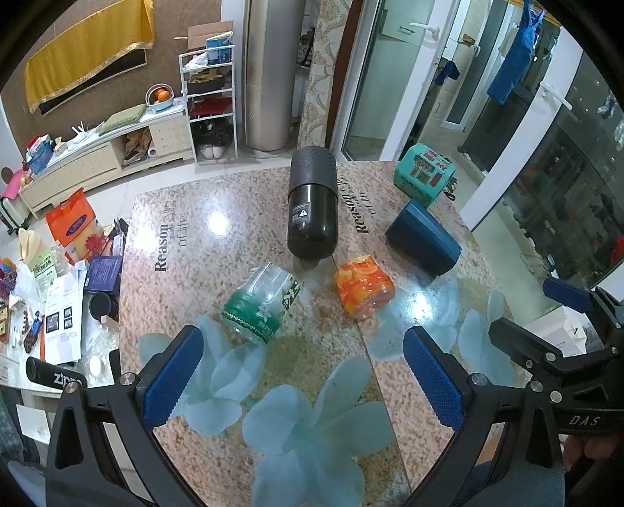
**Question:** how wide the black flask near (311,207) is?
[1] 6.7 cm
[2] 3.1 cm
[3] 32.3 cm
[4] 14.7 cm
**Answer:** 1

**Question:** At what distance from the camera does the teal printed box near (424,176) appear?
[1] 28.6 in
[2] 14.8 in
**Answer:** 2

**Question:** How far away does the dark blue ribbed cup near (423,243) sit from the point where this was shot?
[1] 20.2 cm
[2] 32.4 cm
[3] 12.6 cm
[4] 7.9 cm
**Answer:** 2

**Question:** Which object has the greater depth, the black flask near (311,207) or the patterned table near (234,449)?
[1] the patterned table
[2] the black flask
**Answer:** 2

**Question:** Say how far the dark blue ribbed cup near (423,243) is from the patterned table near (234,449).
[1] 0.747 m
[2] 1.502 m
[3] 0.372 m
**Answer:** 3

